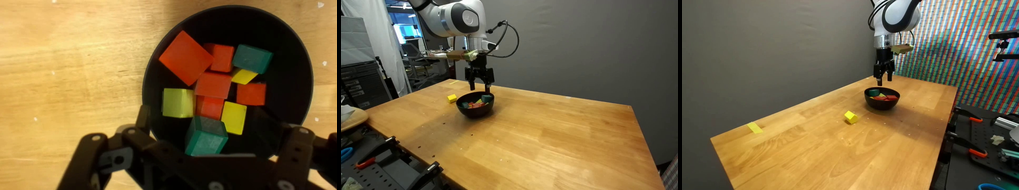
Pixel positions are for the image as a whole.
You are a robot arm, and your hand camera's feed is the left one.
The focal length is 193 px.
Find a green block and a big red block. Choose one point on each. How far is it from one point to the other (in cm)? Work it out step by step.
Green block: at (252, 58), depth: about 20.7 cm
Big red block: at (186, 58), depth: about 20.6 cm
Difference in the image plane: about 7.0 cm
Depth difference = 20.7 - 20.6 = 0.1 cm
Total distance = sqrt(difference in the image plane^2 + depth difference^2) = sqrt(7.0^2 + 0.1^2) = 7.0 cm
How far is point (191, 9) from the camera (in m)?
0.238
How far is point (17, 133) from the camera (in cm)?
27.9
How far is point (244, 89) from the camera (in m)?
0.235
